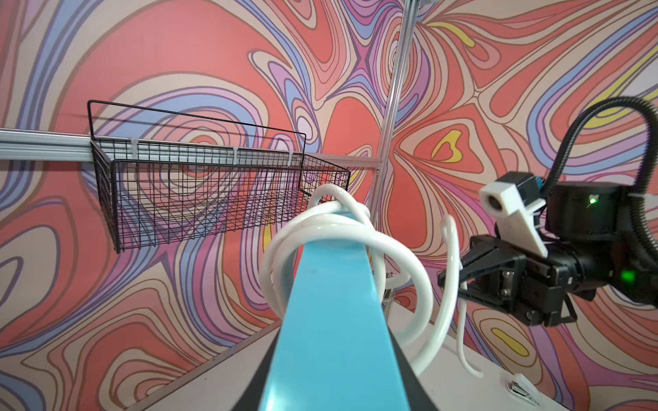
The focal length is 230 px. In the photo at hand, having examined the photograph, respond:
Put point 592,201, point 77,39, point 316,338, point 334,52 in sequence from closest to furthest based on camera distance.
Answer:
point 316,338
point 592,201
point 77,39
point 334,52

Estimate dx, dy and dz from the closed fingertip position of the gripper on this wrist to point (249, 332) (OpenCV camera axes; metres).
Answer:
(-0.225, 0.287, 0.544)

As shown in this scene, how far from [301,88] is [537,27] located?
609mm

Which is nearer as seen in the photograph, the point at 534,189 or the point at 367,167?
the point at 534,189

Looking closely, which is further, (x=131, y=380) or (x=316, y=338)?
(x=131, y=380)

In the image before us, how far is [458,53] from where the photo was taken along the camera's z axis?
69.8 cm

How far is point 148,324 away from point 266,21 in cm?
61.1

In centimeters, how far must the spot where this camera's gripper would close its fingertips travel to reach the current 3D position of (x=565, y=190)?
29.7

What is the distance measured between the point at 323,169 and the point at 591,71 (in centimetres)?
65.8

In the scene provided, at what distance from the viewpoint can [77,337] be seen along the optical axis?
0.363 meters

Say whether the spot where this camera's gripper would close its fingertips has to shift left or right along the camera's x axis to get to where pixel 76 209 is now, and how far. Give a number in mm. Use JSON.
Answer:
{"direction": "left", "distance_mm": 371}

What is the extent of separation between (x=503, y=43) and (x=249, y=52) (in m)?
0.664

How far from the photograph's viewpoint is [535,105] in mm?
591

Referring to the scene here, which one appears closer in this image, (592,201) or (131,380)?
(592,201)

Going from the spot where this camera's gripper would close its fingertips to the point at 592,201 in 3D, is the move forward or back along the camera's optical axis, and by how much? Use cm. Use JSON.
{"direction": "forward", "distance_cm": 13.6}

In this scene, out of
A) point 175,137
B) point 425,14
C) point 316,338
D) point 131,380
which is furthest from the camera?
point 425,14

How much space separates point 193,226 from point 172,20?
0.332 metres

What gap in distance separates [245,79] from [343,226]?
47.9cm

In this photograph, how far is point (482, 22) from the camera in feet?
2.136

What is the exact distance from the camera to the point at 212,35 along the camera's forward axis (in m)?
0.412

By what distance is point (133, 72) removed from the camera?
0.346 metres

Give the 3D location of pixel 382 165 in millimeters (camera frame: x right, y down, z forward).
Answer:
(200, -132, 886)

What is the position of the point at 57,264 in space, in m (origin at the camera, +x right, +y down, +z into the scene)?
(-0.395, 0.084, 0.331)

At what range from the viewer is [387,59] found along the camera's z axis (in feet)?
2.575

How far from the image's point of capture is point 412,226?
838 mm

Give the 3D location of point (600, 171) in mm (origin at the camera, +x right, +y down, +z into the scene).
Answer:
(619, -66, 526)

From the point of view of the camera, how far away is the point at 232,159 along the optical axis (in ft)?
1.443
